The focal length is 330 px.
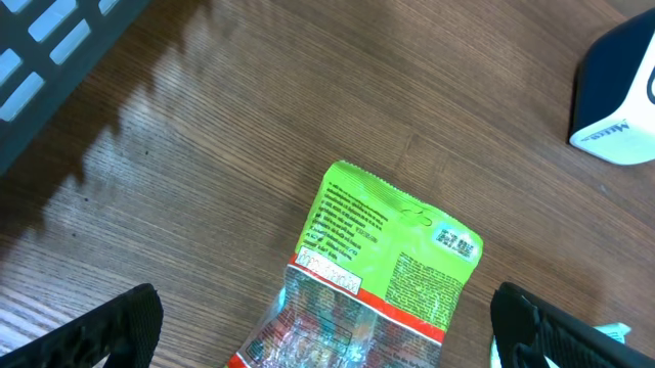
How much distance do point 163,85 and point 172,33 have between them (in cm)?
4.1

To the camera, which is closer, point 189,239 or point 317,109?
point 189,239

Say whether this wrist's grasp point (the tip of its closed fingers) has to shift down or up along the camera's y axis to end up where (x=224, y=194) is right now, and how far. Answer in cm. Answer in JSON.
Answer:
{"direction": "up", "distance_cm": 2.7}

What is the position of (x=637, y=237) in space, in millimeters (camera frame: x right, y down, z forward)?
(312, 54, 333)

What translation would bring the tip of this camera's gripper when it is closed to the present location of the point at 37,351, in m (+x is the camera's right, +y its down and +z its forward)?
(-0.052, -0.003, -0.035)

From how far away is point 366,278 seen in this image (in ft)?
0.742

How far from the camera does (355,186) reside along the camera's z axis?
0.235m

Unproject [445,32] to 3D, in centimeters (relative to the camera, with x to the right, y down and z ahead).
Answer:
(10.9, -14.2, 30.8)

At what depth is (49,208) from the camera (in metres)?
0.197

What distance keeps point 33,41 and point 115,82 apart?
0.077 metres

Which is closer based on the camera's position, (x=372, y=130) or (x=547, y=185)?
(x=372, y=130)

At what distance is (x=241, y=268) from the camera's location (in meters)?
0.222

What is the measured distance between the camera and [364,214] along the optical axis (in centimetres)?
23.6

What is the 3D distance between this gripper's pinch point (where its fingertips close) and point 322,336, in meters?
0.121

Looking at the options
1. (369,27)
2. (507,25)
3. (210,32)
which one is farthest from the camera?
(507,25)

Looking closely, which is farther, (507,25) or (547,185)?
(507,25)

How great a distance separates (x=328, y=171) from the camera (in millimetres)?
234

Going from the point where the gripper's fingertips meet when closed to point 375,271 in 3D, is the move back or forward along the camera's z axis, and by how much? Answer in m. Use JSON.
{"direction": "forward", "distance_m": 0.134}

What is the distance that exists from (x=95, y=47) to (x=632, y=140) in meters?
0.427

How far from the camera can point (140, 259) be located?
0.206 m

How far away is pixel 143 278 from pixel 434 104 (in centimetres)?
25.8

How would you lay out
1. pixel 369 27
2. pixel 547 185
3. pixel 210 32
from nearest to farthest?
pixel 210 32
pixel 369 27
pixel 547 185

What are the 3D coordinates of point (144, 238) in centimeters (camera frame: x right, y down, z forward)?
(-11.6, 3.4, 20.8)

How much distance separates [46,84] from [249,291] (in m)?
0.162

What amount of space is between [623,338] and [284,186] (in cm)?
34.0

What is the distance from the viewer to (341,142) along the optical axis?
25.8 cm

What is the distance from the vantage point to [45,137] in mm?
203
